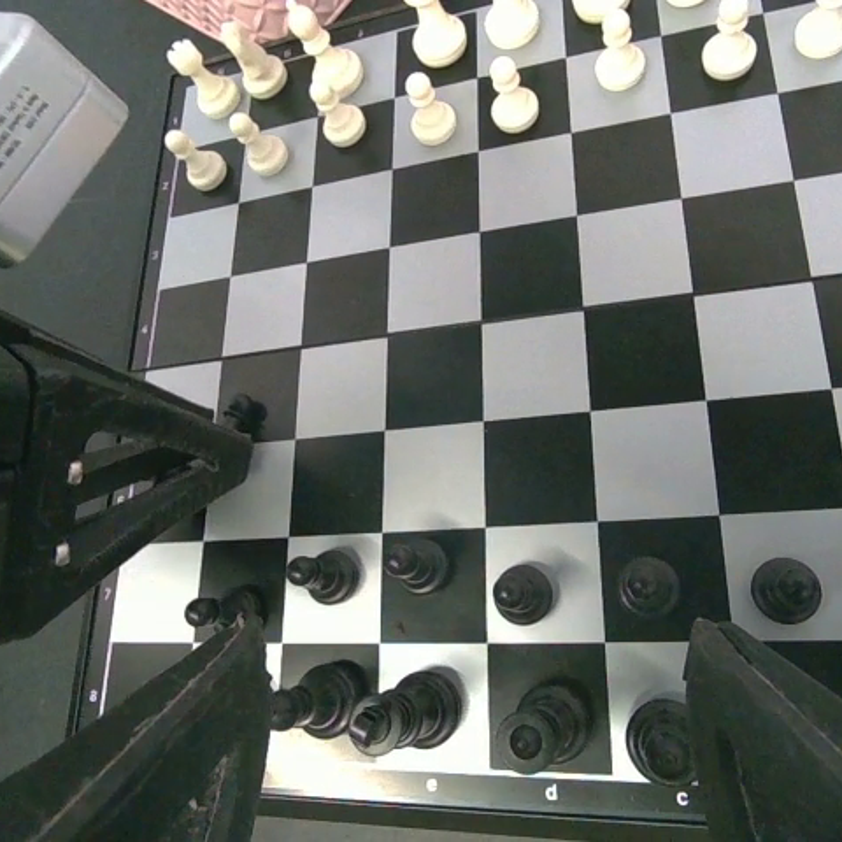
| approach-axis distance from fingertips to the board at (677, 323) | 11.8 cm |
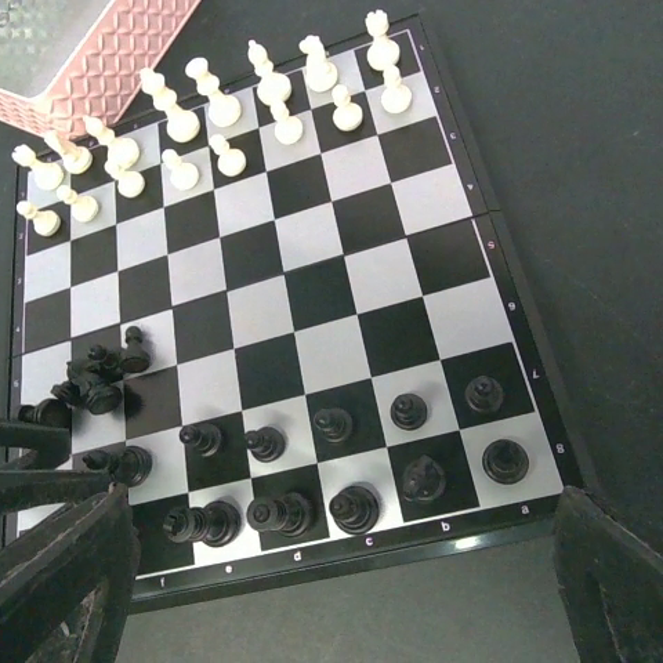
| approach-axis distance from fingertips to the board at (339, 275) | 17.8 cm |
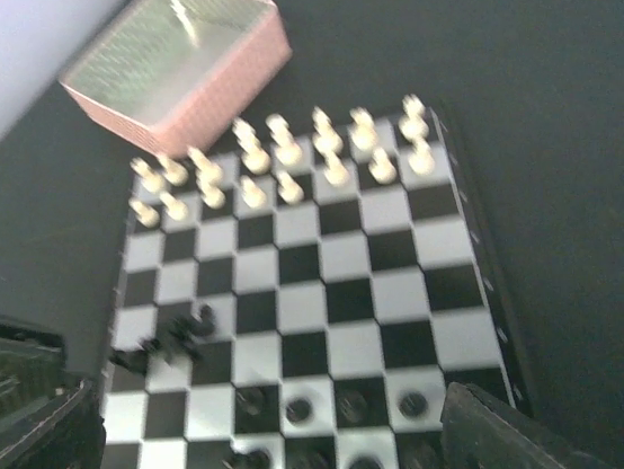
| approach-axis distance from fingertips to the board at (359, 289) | 17.8 cm |
